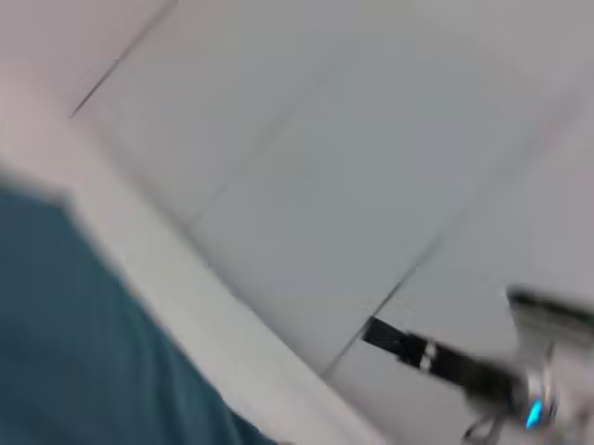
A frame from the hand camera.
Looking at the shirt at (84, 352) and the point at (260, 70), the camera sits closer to the shirt at (84, 352).
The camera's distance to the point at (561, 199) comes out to 882mm.
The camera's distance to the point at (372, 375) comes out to 917mm.
